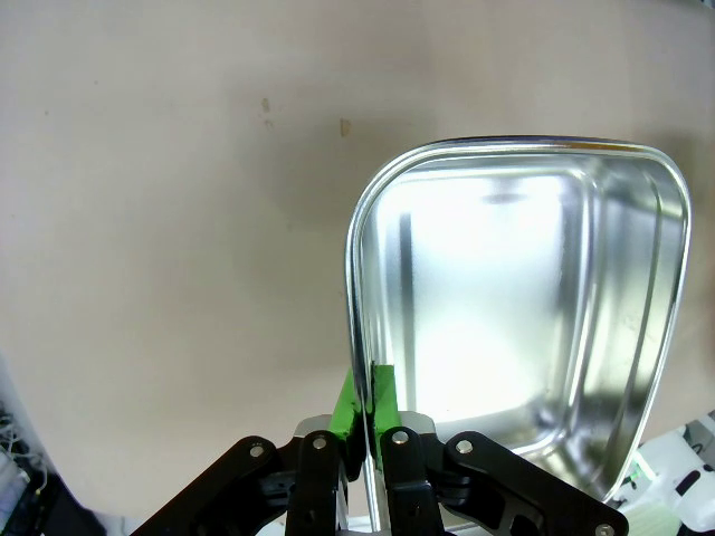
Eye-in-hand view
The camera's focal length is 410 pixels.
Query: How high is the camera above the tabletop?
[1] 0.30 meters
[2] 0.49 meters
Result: 1
